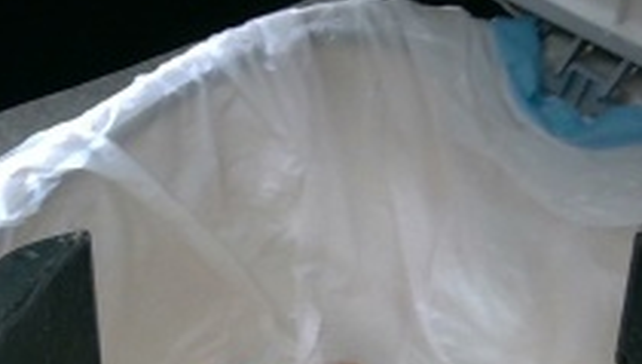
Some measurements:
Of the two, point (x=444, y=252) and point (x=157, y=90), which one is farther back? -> Point (x=444, y=252).
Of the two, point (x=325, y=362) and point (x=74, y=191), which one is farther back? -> Point (x=325, y=362).
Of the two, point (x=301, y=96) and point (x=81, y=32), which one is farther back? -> Point (x=81, y=32).
